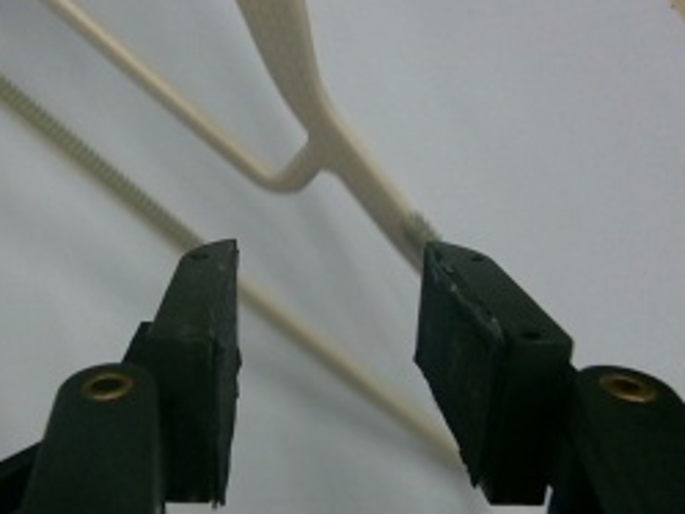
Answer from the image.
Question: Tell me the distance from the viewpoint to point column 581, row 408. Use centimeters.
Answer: 7.2

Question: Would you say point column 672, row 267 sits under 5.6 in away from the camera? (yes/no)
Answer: No.

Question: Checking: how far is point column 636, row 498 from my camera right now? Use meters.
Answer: 0.059

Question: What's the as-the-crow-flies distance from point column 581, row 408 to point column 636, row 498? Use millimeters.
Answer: 14

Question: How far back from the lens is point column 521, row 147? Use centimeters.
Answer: 29.6

